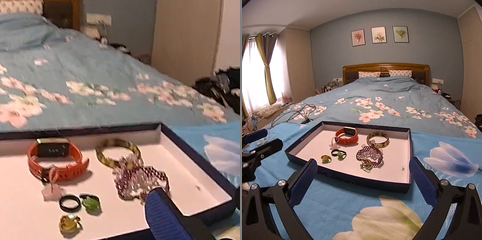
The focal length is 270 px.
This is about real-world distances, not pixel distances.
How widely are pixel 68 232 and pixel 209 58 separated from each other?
213.7 cm

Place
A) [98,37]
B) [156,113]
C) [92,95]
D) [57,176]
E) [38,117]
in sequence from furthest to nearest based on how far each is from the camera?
[98,37] > [92,95] > [156,113] > [38,117] > [57,176]

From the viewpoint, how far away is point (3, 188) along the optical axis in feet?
0.851

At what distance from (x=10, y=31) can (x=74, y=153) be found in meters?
1.621

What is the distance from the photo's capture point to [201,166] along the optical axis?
1.120 feet

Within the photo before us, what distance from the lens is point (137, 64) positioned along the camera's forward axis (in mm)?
1314

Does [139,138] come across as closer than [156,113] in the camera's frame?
Yes

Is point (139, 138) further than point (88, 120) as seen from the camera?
No

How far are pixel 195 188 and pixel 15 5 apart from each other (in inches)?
78.57

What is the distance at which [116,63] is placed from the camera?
1.265 meters

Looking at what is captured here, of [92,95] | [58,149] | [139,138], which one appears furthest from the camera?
[92,95]

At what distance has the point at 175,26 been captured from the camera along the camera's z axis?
243.4 centimetres

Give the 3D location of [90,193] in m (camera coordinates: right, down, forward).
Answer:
(-0.030, 0.079, 0.278)

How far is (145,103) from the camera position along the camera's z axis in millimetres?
837

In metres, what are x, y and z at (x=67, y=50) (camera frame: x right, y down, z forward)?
(-0.290, -0.398, 1.461)

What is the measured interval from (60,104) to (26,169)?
383 mm

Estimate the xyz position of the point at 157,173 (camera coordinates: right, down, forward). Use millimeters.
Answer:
(47, 63, 316)

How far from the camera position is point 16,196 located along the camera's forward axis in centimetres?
25.4

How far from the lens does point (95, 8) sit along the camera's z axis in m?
2.364

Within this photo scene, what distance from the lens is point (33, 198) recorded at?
0.258 m

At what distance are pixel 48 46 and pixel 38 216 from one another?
4.897 ft

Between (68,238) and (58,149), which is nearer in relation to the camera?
(68,238)

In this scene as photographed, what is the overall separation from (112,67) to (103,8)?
4.732ft
